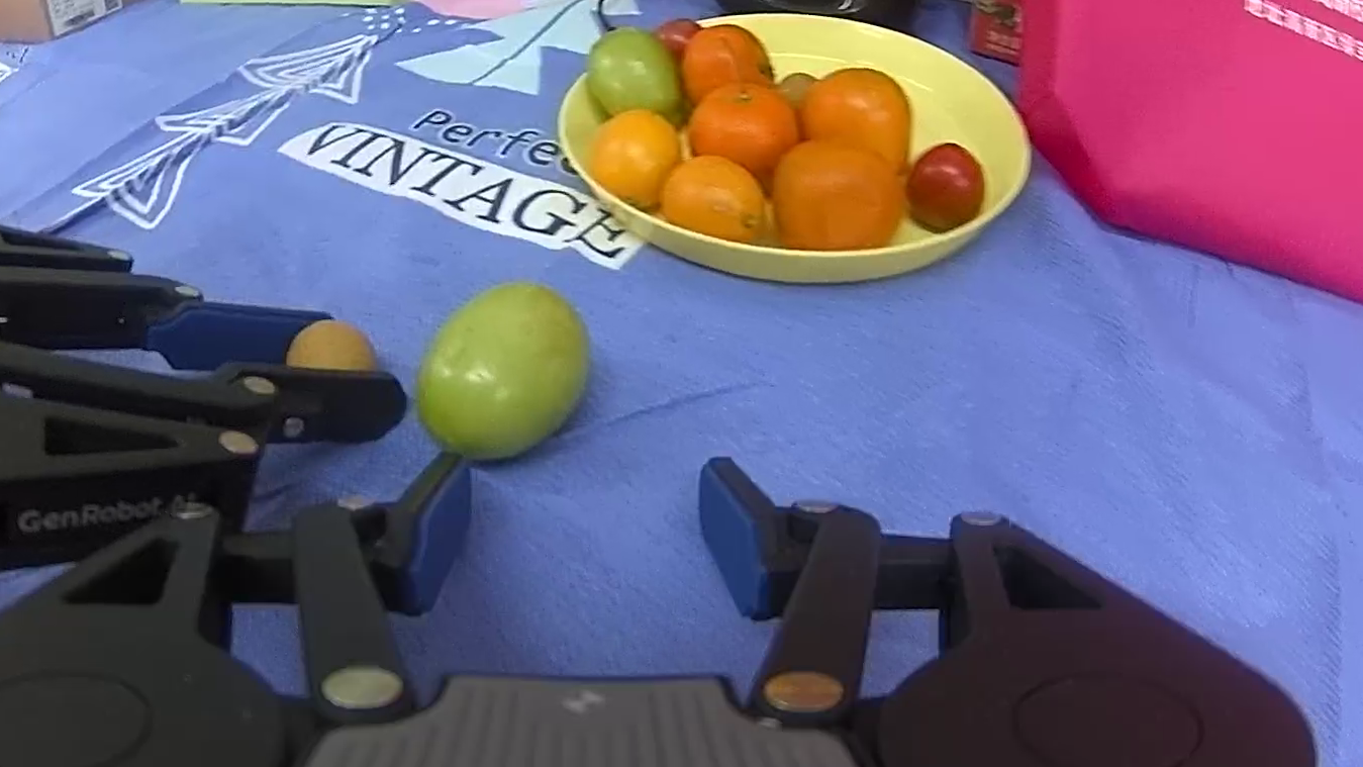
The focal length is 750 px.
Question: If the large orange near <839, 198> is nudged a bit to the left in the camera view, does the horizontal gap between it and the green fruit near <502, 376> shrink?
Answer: yes

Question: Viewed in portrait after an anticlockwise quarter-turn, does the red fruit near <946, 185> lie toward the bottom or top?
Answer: top

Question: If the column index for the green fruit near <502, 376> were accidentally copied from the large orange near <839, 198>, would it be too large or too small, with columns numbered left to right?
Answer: too large

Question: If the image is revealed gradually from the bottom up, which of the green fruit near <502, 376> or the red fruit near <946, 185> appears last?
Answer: the red fruit

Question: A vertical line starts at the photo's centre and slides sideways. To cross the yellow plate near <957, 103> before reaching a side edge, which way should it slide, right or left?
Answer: right

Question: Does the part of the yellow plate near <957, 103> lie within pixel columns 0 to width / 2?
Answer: no

